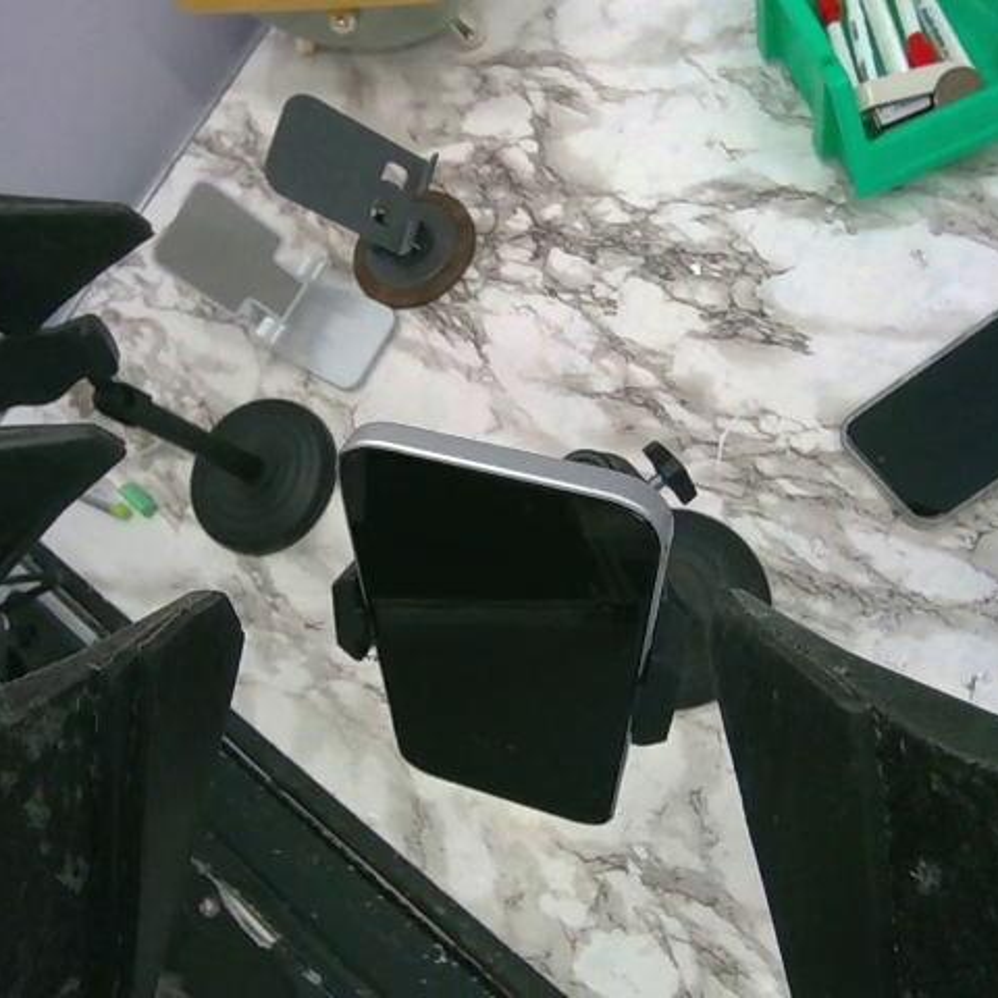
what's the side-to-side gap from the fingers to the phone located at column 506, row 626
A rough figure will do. Best guess: 8 mm to the right.
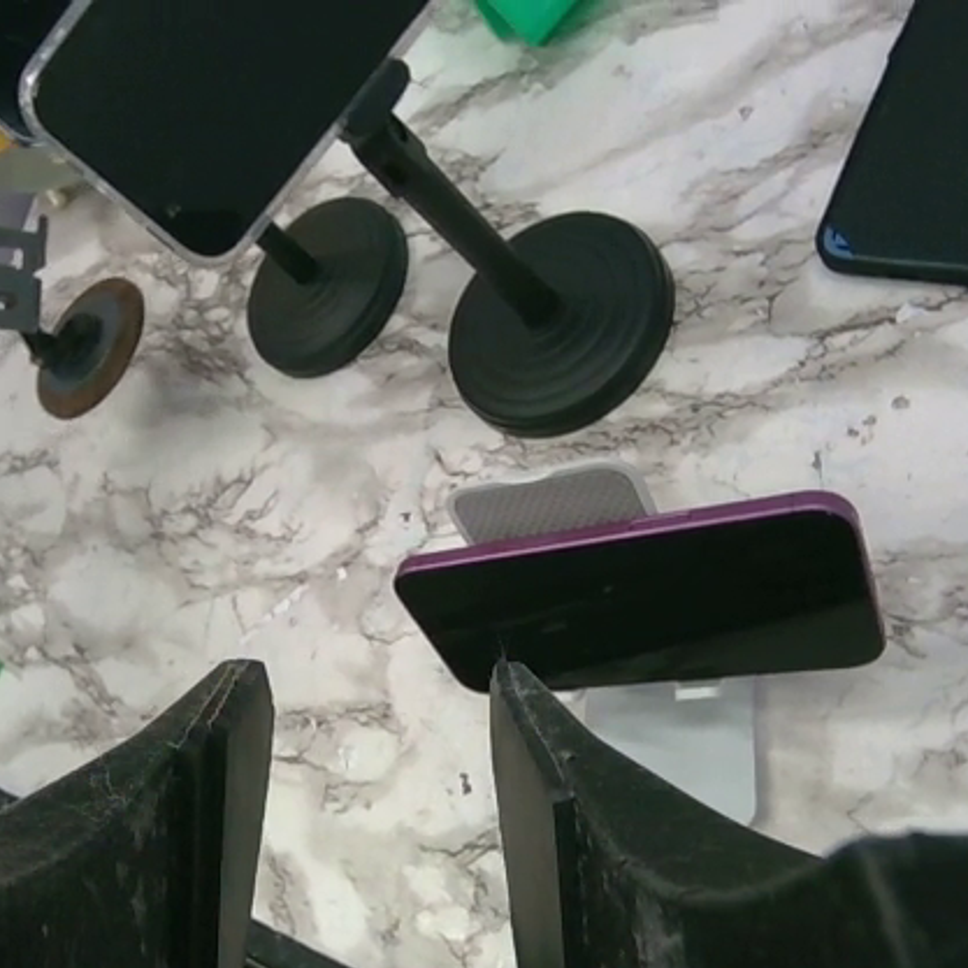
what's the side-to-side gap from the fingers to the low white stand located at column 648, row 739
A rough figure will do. Best guess: 98 mm to the right.
